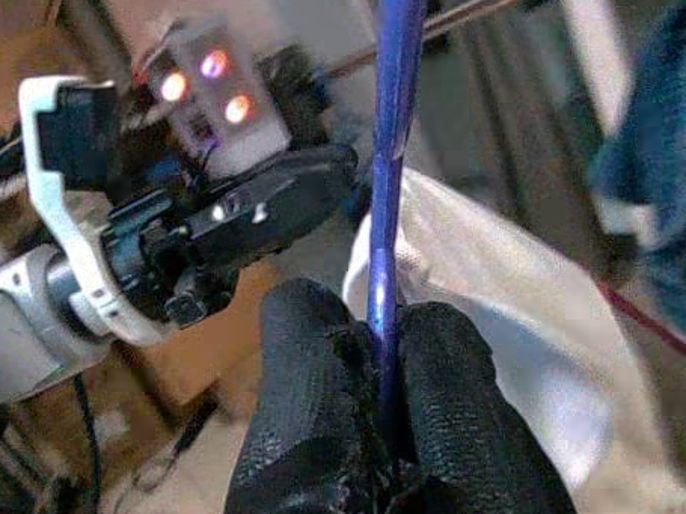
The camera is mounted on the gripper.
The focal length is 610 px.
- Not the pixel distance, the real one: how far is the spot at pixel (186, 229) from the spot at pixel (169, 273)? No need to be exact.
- Roughly 19 millimeters.
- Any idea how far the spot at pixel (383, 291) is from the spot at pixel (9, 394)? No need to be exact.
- Roughly 233 millimeters.
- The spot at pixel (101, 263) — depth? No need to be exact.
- Roughly 243 millimeters.
